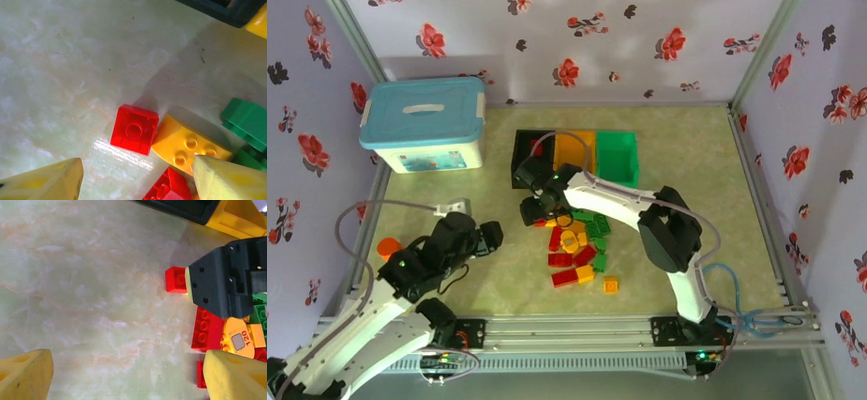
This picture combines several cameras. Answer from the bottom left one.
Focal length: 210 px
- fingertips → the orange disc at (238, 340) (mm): 240
